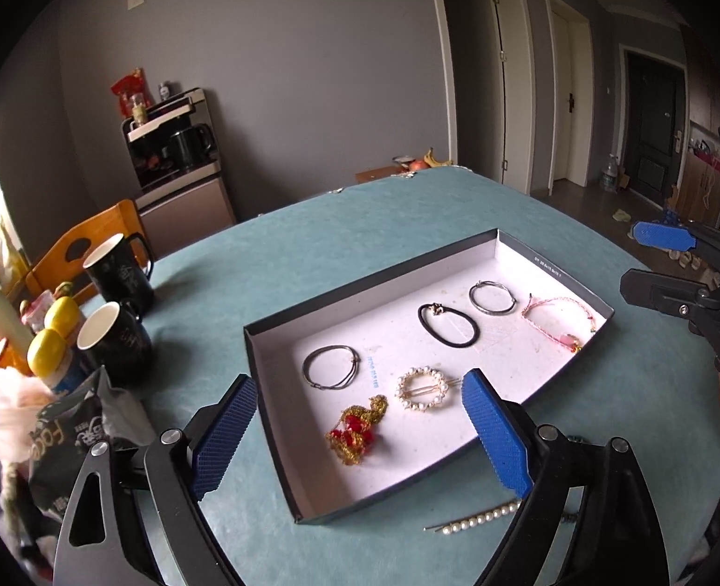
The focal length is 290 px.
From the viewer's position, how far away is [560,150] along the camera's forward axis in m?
2.24

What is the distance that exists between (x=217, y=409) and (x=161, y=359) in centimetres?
27.0

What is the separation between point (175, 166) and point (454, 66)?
2035 millimetres

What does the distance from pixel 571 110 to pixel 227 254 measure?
3537 mm

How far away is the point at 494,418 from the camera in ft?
0.26

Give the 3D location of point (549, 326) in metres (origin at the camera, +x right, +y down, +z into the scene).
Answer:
(0.183, 0.031, 0.232)

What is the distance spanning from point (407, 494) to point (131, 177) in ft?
4.85

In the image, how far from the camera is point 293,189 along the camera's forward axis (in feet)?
4.50

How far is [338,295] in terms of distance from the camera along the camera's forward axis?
0.852 ft

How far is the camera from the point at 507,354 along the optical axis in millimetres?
219

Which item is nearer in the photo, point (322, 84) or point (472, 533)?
point (472, 533)

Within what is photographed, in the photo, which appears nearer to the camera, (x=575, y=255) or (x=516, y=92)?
(x=575, y=255)

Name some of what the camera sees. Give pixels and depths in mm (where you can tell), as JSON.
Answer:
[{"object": "dark snack bag", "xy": [76, 439]}, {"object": "silver bangle", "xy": [493, 297]}, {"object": "white floor", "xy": [286, 359], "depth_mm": 251}, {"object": "black hair tie", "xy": [449, 325]}, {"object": "pearl ring clip", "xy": [423, 388]}, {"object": "pearl hairpin", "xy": [477, 518], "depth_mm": 127}]

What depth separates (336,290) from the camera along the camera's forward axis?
0.26 m

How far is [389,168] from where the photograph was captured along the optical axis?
1.45 meters

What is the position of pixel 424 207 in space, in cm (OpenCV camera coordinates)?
(10.8, -14.2, 45.5)

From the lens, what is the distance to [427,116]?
1.41m

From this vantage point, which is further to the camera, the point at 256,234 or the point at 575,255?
the point at 256,234
